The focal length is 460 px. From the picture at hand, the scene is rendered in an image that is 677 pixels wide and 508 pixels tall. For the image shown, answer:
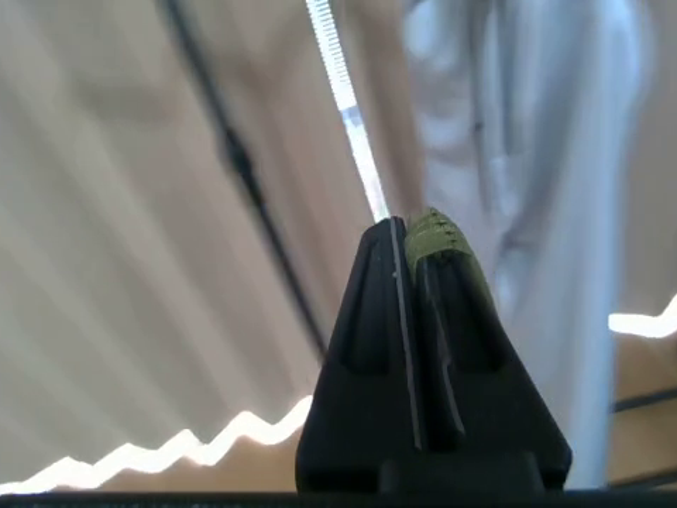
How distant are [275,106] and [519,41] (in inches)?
16.23

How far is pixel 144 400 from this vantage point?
101.2 cm

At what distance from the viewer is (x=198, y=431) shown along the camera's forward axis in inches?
42.55

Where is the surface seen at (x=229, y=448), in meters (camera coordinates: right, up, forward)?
(-0.261, -0.465, 1.113)

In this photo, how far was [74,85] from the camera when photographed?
2.111ft

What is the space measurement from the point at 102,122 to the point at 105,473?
926 millimetres

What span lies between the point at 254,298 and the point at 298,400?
308mm

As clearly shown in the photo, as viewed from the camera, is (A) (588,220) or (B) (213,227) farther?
(B) (213,227)

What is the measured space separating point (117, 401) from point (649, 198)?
44.84 inches

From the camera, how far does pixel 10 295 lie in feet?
2.741

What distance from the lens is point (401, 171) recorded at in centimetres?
72.9

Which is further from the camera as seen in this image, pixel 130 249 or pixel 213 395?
pixel 213 395

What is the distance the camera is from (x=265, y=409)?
1048 mm

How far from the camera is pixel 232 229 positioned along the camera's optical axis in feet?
2.546

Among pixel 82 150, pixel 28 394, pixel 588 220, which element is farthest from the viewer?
pixel 28 394

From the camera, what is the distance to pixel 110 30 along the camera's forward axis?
0.604 m

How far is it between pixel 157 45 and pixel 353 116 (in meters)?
0.277

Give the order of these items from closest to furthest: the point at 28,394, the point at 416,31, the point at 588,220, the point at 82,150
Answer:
the point at 588,220 < the point at 416,31 < the point at 82,150 < the point at 28,394

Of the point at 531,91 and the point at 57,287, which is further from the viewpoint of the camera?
the point at 57,287

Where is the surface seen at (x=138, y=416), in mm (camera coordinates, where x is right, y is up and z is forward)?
(-444, -363, 1046)

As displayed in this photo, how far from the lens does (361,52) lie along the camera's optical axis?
628 mm

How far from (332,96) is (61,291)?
1.937ft

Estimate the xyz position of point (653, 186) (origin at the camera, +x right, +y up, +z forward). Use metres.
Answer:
(0.559, 0.120, 0.766)
